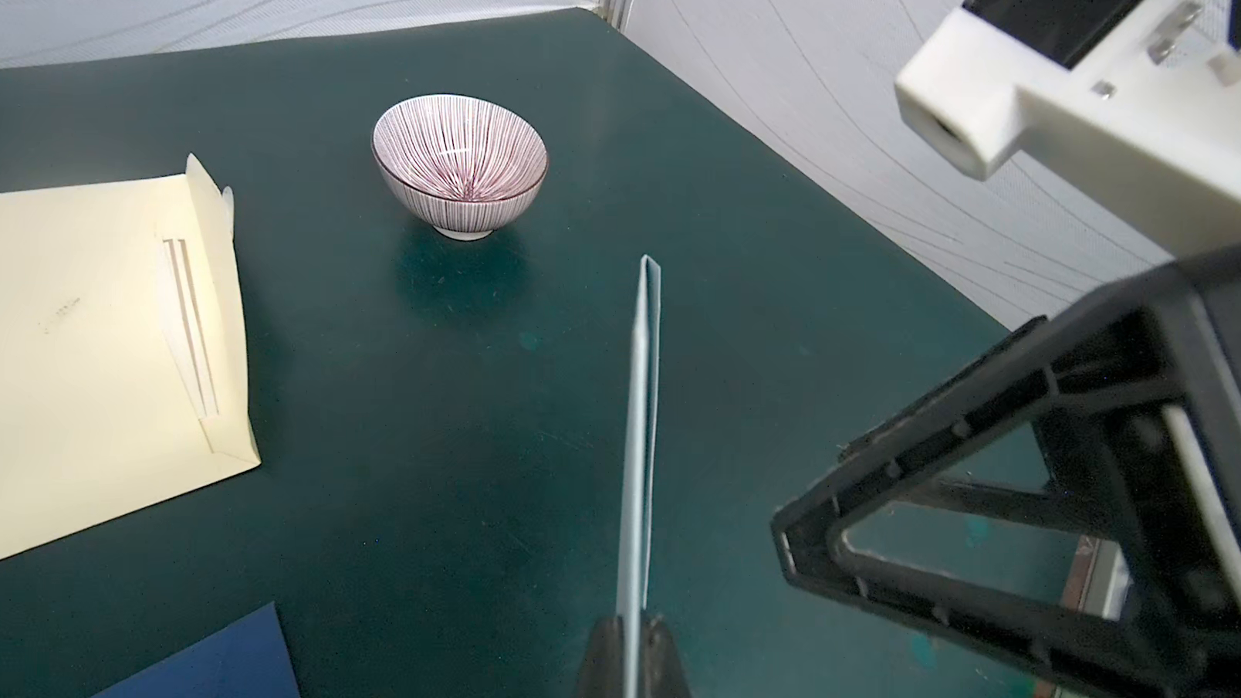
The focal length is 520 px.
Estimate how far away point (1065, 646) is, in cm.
8.3
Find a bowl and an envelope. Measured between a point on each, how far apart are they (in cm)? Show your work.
Bowl: pixel (459, 153), depth ~ 38.8 cm
Envelope: pixel (89, 420), depth ~ 24.4 cm
Gap across the image ~ 21.2 cm
Depth gap = 38.8 - 24.4 = 14.4 cm
Distance = sqrt(gap across the image**2 + depth gap**2) = sqrt(21.2**2 + 14.4**2) = 25.6 cm
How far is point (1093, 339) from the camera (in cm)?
8.1
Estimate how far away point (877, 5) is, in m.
0.496
